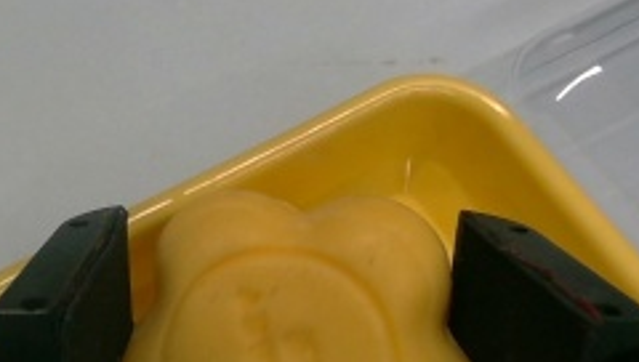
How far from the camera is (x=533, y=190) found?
127 millimetres

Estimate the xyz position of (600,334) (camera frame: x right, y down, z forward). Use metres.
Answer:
(0.031, 0.017, 0.068)

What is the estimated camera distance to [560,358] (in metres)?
0.071

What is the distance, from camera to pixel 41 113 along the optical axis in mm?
161

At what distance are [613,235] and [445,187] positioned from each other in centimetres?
3.7

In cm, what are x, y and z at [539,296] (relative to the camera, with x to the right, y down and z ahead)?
(2.7, 1.5, 7.6)

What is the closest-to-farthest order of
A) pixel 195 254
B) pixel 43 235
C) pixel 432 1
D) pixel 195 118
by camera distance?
pixel 195 254, pixel 43 235, pixel 195 118, pixel 432 1

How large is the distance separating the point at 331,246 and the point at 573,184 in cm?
6.3

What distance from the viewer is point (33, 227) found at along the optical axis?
0.145 meters

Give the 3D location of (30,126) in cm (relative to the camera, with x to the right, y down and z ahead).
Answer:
(-8.4, -1.6, 15.9)

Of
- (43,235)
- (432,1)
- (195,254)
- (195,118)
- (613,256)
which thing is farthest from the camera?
(432,1)

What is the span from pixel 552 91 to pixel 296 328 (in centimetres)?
13.2

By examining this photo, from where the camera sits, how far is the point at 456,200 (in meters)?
0.144

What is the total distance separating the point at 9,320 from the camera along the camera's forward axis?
6.0 centimetres

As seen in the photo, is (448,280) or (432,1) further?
(432,1)

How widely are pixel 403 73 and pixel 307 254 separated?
10.8 centimetres

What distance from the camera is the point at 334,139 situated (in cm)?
12.7

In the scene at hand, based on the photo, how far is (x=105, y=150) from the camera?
15.8 centimetres

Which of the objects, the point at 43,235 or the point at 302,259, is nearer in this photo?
the point at 302,259

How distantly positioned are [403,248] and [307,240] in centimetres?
1.4

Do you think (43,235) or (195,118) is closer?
(43,235)

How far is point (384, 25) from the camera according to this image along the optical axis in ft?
0.612
